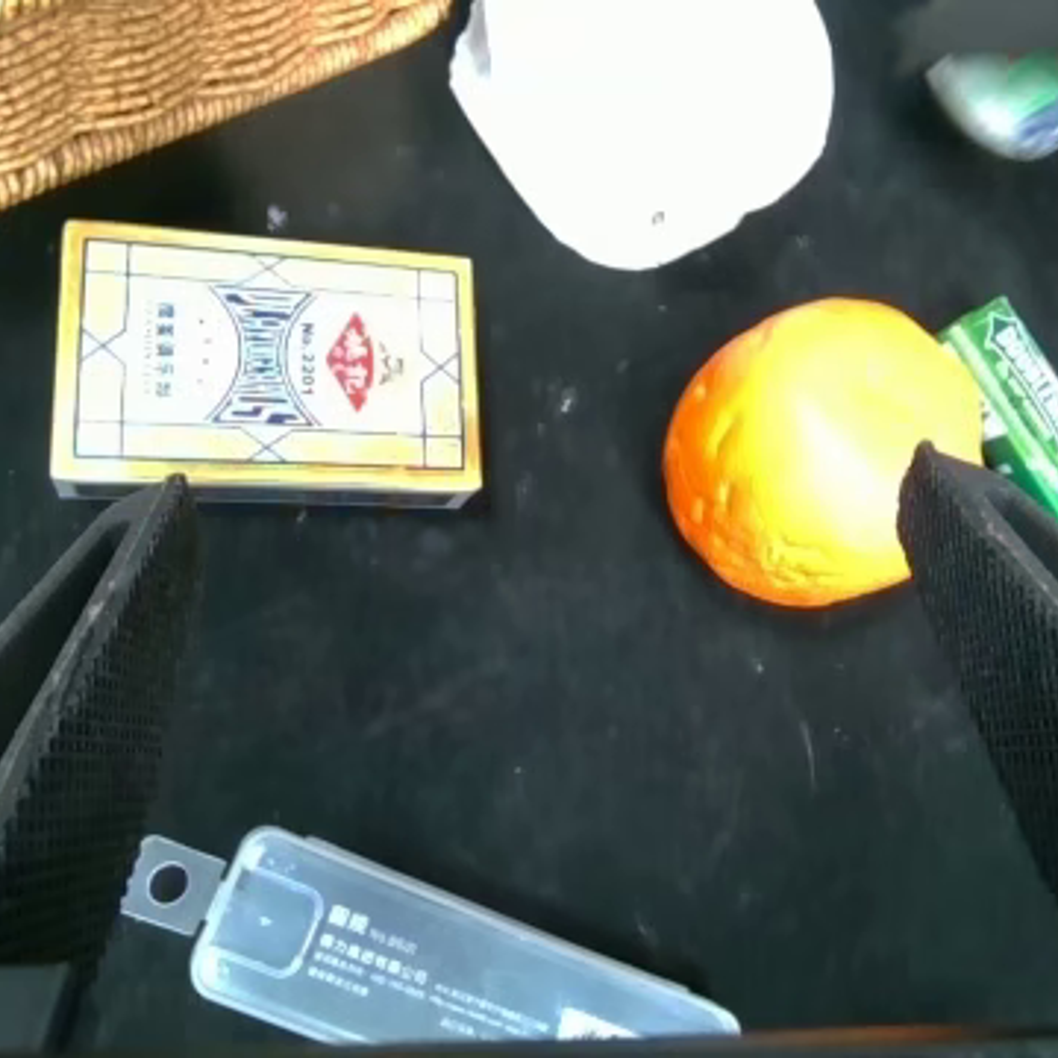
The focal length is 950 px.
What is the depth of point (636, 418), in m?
0.261
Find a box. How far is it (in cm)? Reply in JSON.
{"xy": [265, 357], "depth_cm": 21.9}
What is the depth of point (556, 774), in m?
0.232
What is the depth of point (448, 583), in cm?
23.6
